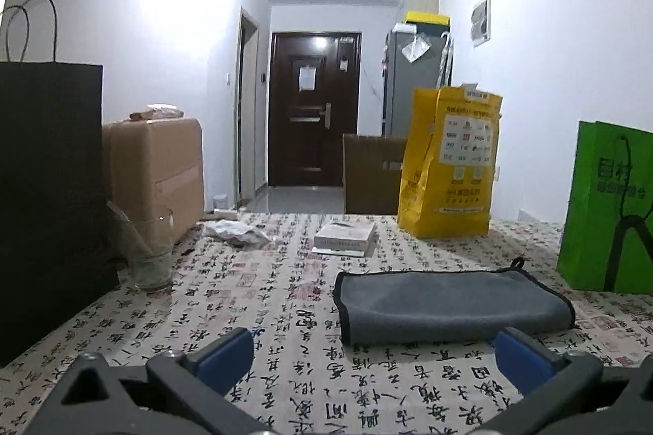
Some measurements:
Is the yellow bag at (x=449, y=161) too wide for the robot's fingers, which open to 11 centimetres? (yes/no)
yes
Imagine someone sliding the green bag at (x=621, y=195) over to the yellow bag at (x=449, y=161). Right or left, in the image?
left
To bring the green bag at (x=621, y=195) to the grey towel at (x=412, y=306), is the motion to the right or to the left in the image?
left
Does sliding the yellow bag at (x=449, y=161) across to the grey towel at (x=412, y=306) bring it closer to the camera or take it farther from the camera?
closer
